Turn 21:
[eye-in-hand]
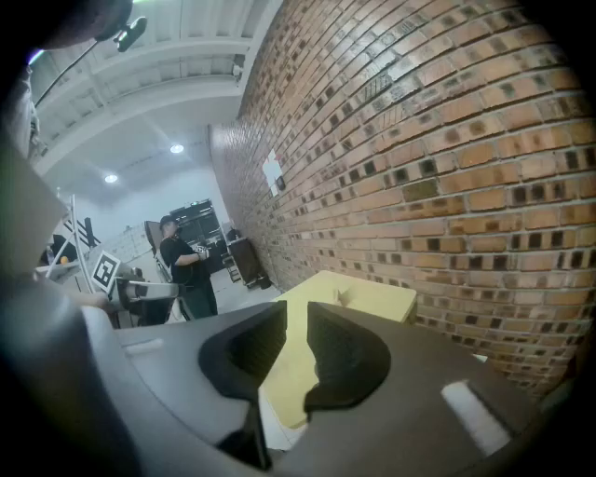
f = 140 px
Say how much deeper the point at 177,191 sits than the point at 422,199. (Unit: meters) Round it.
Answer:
3.90m
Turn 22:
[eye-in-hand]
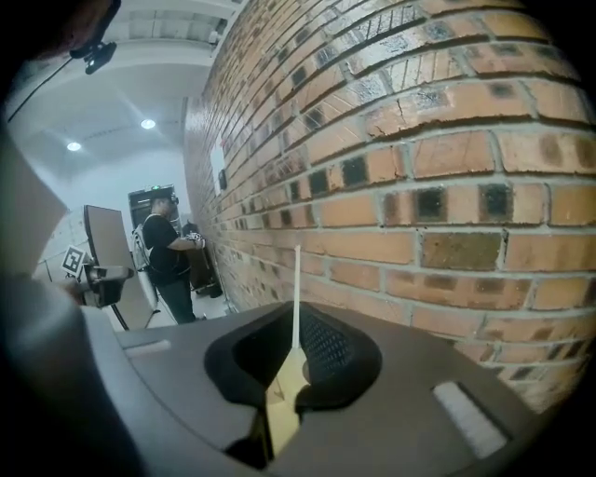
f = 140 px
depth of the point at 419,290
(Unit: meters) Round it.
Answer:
0.17m
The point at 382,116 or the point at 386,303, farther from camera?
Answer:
The point at 386,303
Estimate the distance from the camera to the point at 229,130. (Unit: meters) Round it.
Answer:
0.50m
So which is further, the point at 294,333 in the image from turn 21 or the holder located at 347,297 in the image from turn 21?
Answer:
The holder located at 347,297 in the image from turn 21
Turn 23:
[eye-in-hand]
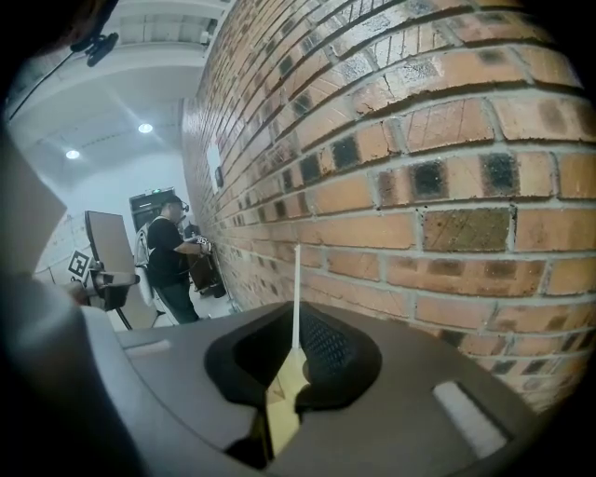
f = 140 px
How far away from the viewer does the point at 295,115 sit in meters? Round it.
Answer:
0.22m
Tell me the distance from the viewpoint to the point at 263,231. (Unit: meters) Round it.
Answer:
0.45m
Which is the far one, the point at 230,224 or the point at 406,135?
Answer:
The point at 230,224
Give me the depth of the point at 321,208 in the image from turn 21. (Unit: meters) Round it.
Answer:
0.76m
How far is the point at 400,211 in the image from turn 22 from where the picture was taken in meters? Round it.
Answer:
0.17m
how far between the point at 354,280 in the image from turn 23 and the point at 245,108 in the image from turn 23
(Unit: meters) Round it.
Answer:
0.54m
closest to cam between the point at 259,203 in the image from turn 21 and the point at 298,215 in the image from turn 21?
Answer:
The point at 298,215 in the image from turn 21
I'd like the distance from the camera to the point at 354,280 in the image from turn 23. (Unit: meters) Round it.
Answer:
0.24m
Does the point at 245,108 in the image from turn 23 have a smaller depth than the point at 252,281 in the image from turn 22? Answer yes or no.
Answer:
Yes
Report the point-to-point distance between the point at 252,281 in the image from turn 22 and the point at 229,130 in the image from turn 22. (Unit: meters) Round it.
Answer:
0.74m
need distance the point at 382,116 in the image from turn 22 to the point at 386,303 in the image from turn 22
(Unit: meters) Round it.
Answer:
0.30m
